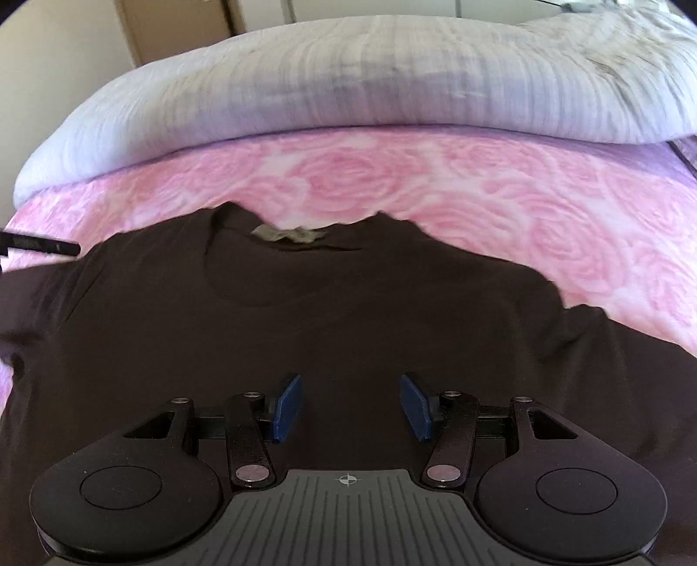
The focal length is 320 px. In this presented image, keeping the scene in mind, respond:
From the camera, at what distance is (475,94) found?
288mm

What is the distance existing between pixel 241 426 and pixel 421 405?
0.055 metres

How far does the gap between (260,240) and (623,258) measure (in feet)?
1.023

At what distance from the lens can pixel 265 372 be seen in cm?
18.8

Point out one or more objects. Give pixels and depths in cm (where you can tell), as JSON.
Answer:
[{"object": "bulky pale grey duvet", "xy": [348, 78], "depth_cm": 31.0}, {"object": "pink rose-patterned bedspread", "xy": [479, 182]}, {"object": "dark brown long-sleeved shirt", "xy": [348, 313]}]

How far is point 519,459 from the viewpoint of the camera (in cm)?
5.8

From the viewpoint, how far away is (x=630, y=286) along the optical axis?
18.4 centimetres

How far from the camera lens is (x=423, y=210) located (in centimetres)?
26.2

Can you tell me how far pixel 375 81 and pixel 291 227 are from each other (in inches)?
8.03

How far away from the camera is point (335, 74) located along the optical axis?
31.3cm

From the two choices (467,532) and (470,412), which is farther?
(470,412)

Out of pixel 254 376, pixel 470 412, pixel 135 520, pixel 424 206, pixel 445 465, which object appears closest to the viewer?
pixel 135 520

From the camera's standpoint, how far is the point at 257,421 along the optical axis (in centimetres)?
8.4

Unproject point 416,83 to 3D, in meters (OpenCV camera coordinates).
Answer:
(0.072, -0.245, 0.297)

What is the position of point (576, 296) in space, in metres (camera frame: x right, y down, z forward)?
(0.158, -0.004, 0.189)

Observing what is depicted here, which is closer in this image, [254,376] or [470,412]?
[470,412]

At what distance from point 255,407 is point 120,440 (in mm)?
43

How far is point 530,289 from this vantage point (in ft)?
0.617
